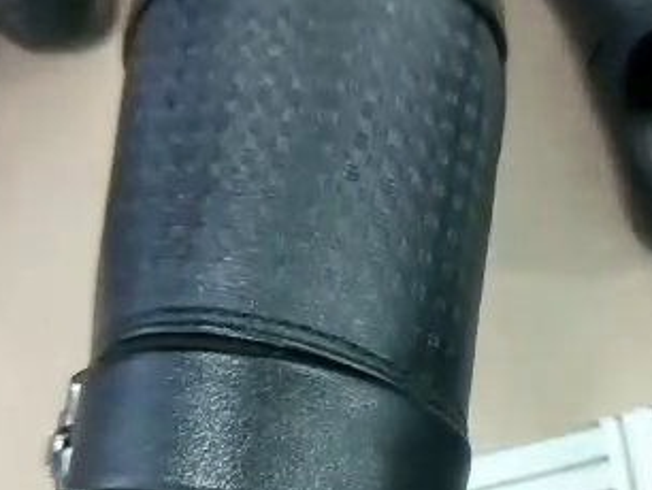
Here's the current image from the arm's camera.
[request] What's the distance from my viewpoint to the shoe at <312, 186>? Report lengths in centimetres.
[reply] 11.2
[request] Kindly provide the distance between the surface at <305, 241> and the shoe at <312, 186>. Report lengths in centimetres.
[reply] 0.8
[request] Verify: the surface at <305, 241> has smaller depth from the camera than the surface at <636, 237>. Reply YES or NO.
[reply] YES
